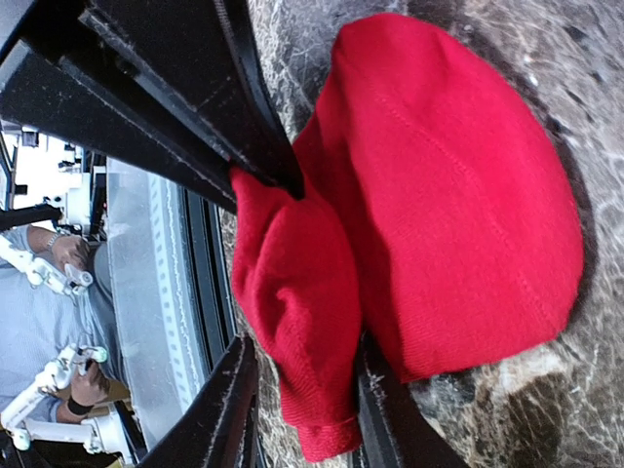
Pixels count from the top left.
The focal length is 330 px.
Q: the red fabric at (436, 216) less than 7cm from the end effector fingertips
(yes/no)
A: yes
